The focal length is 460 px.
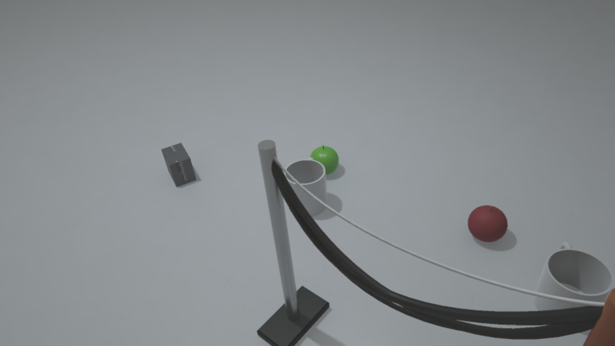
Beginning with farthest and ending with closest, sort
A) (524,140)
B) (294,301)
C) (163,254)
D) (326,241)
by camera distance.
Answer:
(524,140)
(163,254)
(294,301)
(326,241)

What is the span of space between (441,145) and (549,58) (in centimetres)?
58.0

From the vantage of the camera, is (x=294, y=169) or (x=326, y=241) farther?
(x=294, y=169)

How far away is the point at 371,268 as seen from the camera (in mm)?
793

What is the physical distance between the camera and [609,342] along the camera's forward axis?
33.3 cm

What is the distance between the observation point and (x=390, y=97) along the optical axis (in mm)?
1254

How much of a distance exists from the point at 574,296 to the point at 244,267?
20.20 inches

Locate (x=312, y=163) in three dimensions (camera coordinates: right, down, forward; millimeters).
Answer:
(10, -20, 915)

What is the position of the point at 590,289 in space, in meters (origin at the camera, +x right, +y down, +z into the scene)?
(0.432, 0.177, 0.701)

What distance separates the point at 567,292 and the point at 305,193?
1.476 ft

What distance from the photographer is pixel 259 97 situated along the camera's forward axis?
1.31 meters

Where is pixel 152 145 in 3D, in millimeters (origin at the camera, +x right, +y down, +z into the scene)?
(-389, -70, 1157)

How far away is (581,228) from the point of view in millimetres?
827

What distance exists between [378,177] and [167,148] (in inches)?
18.51

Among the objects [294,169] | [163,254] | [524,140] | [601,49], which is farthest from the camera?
[601,49]

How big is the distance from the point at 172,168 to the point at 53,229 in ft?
0.86

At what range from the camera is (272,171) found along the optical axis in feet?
1.73

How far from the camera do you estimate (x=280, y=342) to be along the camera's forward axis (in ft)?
2.22

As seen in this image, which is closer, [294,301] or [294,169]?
[294,301]

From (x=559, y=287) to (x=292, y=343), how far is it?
38.7cm

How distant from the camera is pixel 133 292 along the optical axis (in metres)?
0.79

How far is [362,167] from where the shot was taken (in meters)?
1.02
